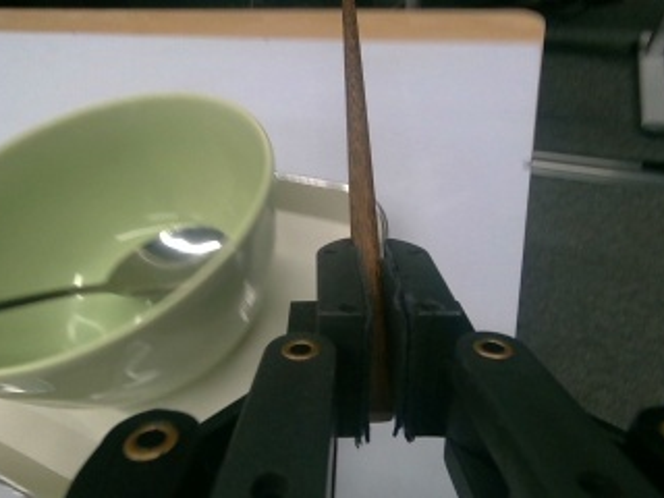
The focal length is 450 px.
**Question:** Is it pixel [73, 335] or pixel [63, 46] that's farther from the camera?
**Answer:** pixel [63, 46]

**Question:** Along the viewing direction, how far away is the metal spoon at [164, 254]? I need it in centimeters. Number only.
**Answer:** 18.1

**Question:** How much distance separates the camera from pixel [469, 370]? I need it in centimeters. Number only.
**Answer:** 6.5

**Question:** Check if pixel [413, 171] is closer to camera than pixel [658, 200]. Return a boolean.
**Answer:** True

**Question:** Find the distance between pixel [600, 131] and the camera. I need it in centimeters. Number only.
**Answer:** 120.8

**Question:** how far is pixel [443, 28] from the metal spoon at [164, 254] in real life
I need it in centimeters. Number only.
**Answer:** 30.8

